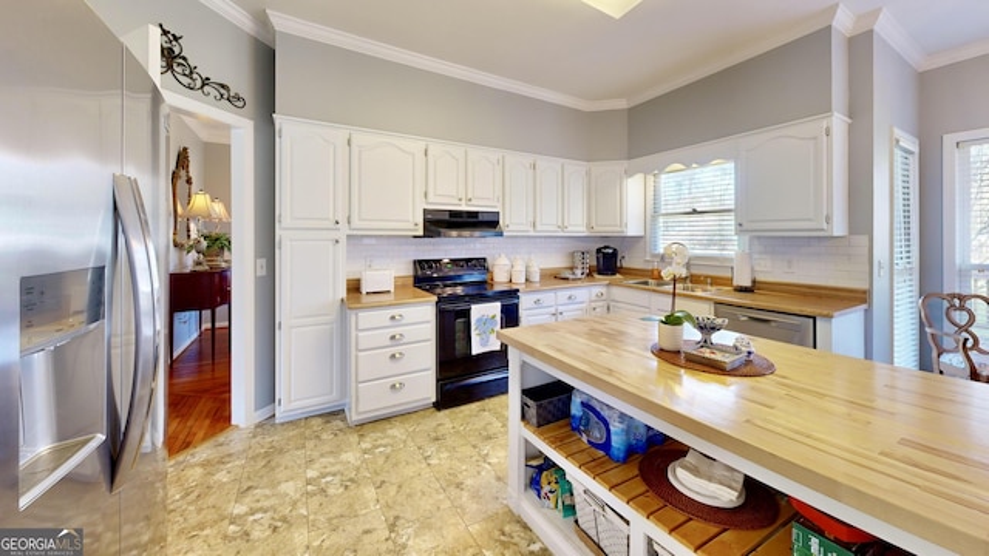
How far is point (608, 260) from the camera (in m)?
4.41
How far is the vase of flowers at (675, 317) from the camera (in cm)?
149.0
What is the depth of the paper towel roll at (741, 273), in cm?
327.1
